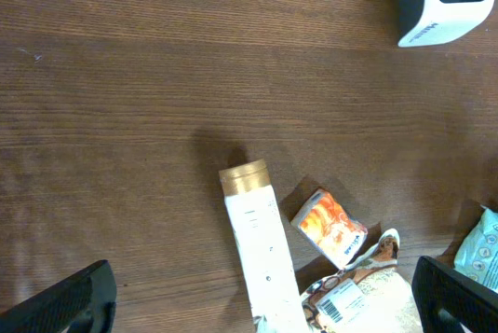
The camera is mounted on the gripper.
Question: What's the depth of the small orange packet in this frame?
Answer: 0.324 m.

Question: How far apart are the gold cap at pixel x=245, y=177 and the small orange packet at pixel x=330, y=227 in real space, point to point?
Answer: 0.112 m.

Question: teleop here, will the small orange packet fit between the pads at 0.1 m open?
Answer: Yes.

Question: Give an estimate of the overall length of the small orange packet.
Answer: 0.080 m.

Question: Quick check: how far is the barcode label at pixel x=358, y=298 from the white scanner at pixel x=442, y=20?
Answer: 0.308 m.

